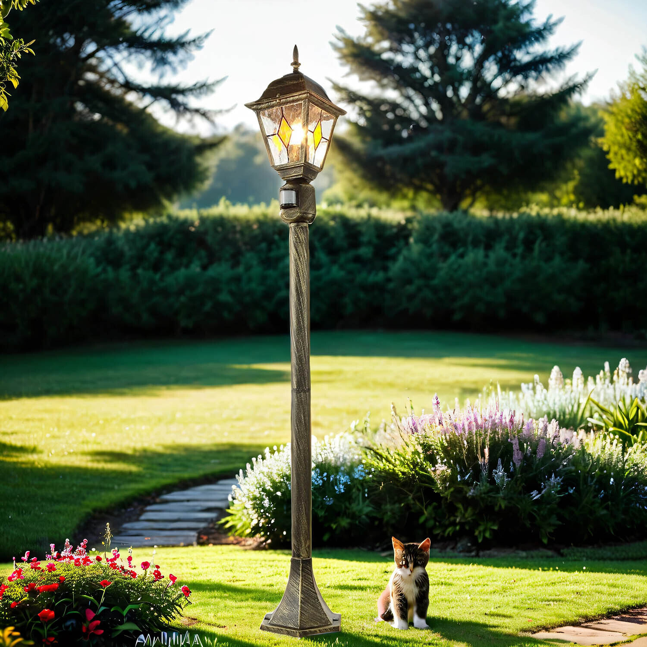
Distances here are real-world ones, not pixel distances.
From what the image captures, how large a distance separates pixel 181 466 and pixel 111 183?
62.8 feet

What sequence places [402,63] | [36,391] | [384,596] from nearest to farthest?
[384,596], [36,391], [402,63]

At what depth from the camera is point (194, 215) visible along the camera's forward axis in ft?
80.3

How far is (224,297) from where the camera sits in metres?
22.9

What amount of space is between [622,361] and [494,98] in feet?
82.6

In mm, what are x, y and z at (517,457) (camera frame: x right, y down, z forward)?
(1491, 1031, 5504)

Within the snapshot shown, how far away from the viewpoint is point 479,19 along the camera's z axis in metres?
28.8

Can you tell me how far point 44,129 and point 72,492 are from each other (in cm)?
2035

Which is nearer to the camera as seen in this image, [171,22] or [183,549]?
[183,549]

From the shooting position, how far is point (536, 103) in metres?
29.5

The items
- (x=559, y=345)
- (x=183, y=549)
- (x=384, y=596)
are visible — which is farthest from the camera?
(x=559, y=345)

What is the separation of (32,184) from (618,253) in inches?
758

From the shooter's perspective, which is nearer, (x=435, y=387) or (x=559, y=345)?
(x=435, y=387)

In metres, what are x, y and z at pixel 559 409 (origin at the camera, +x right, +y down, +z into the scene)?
(2.39, 0.88, 7.27)

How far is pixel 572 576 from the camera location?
4672mm

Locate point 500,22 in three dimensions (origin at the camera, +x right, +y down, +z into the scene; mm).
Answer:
(6826, -11643, 27719)

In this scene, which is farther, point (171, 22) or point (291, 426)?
point (171, 22)

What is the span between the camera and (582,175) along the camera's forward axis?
34375 mm

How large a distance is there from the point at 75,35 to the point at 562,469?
23.6 m

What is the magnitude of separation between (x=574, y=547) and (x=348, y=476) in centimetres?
187

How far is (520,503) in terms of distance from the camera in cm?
550

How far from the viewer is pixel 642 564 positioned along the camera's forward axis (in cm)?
509

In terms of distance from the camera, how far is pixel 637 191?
32875mm
